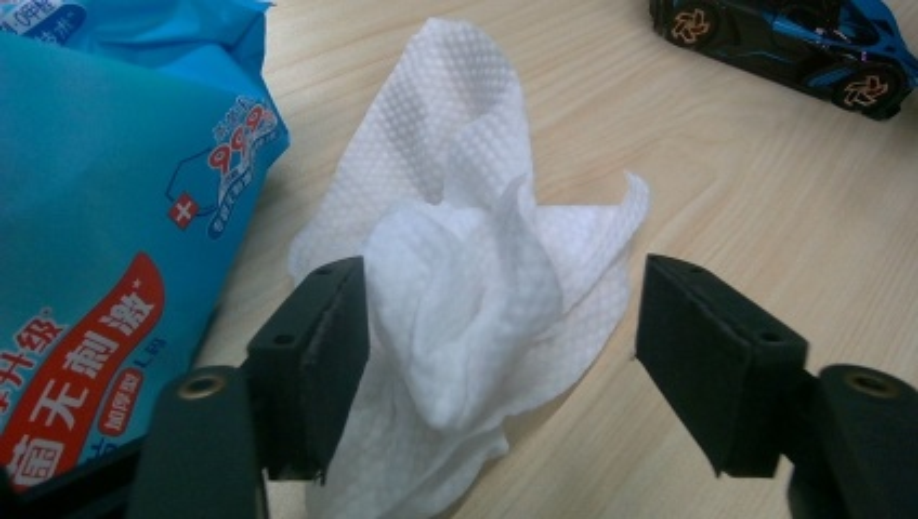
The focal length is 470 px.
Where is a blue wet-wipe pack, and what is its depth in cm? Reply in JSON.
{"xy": [143, 132], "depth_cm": 9.1}
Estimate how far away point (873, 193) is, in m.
0.20
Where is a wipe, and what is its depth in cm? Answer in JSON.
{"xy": [499, 269], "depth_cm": 8.9}
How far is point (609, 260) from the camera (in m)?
0.14
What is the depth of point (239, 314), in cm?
12.8
